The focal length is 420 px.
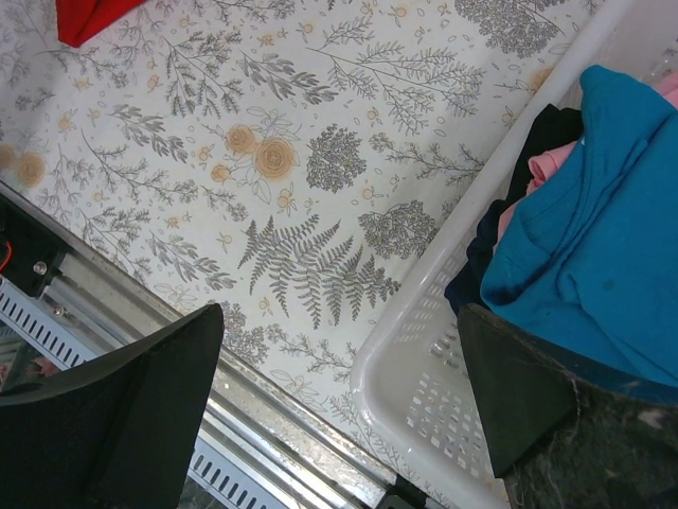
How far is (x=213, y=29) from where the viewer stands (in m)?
0.416

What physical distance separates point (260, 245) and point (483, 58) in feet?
0.862

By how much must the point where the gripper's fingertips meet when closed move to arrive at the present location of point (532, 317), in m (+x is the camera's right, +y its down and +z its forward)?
(0.105, 0.013, 0.077)

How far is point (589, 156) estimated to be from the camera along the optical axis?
225mm

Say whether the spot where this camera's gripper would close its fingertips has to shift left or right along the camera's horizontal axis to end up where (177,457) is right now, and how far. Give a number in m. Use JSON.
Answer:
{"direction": "left", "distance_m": 0.043}

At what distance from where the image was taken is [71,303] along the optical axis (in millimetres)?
447

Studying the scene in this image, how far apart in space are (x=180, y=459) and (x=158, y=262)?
13.76 inches

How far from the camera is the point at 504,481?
0.359 ft

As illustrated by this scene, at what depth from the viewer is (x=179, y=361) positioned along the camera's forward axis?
110 millimetres

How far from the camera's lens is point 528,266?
22.4cm

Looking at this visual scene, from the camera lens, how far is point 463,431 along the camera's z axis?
0.305 m

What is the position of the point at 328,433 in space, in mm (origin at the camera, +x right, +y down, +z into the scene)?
(-13, 161, 383)

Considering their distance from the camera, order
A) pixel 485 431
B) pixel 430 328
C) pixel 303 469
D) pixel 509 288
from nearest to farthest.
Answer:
1. pixel 485 431
2. pixel 509 288
3. pixel 430 328
4. pixel 303 469

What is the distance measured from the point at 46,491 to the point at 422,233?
1.086 ft

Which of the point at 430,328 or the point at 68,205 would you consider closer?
the point at 430,328

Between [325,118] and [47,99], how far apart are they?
0.326 meters

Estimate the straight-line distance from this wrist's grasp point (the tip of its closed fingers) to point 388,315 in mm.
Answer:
123

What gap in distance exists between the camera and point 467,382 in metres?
0.353

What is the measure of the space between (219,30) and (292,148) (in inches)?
5.84

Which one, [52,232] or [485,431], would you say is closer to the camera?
[485,431]

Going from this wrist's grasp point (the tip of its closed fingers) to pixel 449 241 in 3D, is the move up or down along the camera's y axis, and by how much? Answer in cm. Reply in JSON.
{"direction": "up", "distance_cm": 3.0}

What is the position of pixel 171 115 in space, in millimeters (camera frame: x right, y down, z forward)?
(-177, -149, 424)

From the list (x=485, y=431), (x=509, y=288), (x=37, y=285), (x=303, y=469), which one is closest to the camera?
(x=485, y=431)

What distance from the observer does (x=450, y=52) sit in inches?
14.40

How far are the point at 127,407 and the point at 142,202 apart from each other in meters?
0.393

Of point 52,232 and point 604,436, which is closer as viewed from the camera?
point 604,436

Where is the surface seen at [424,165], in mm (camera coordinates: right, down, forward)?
(72, -83, 369)
